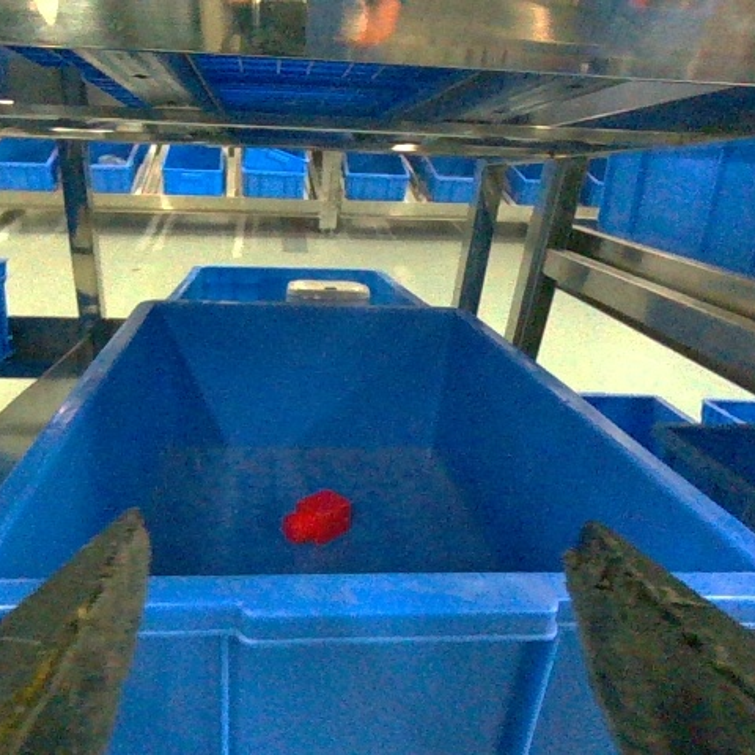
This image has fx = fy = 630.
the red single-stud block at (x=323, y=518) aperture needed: 60 mm
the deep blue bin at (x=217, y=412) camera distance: 717 mm
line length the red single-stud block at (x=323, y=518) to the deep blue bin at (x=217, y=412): 219 mm
